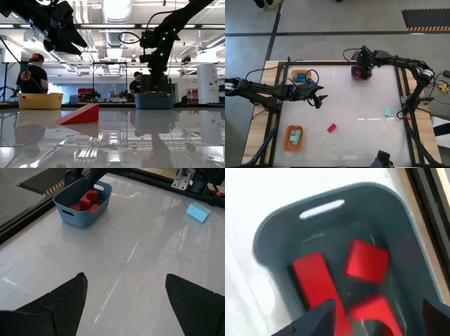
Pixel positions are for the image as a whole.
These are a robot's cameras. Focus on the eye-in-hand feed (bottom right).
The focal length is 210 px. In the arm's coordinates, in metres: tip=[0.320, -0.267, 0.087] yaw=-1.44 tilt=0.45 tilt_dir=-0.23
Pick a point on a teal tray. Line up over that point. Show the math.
Teal tray: at (277, 222)
Spot straight below the gripper: (363, 300)
Gap right in the picture ≈ -0.062 m
Gap up in the picture ≈ 0.052 m
Picture right, in the arm's axes = (cos(yaw), sin(yaw)) = (cos(-1.44), sin(-1.44)) = (0.130, -0.991)
Picture up, in the arm's axes = (-sin(yaw), cos(yaw)) = (0.991, 0.130)
Move = gap right × picture right + gap up × picture up = -0.062 × (0.130, -0.991) + 0.052 × (0.991, 0.130) = (0.043, 0.068) m
New position = tip + move = (0.320, -0.267) + (0.043, 0.068) = (0.363, -0.199) m
Length of the move = √(0.043² + 0.068²) = 0.080 m
Lined up already (within 0.02 m)? 0.080 ≥ 0.02, so no
